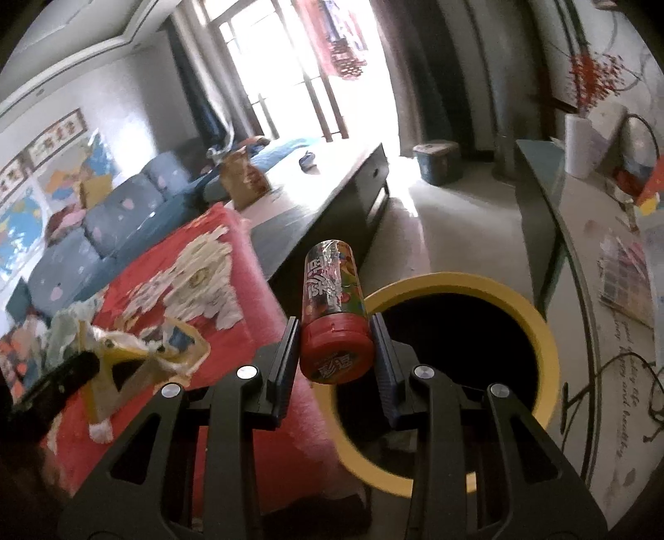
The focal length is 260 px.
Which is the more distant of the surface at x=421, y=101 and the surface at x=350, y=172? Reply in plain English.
In terms of distance to the camera, between the surface at x=421, y=101 and the surface at x=350, y=172 the larger belongs to the surface at x=421, y=101.

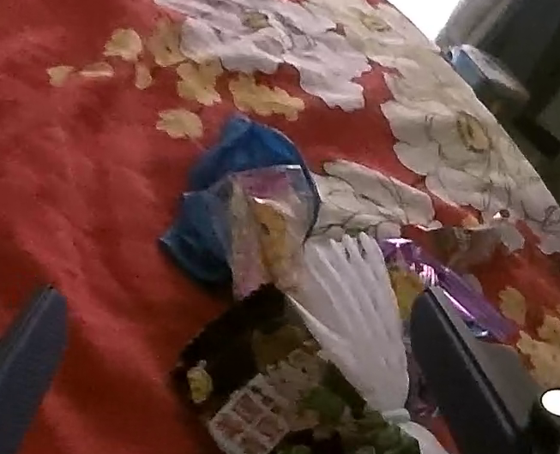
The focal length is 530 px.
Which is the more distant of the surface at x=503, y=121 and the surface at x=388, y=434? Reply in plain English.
In terms of distance to the camera, between the surface at x=503, y=121 and the surface at x=388, y=434 the larger belongs to the surface at x=503, y=121.

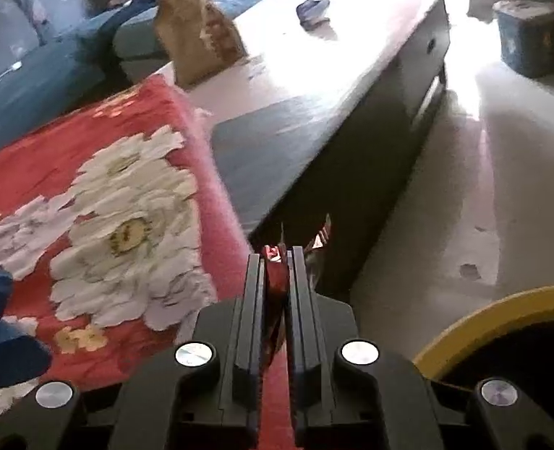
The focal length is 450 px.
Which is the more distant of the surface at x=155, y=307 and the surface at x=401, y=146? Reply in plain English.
In terms of distance to the camera, between the surface at x=155, y=307 and the surface at x=401, y=146 the larger belongs to the surface at x=401, y=146.

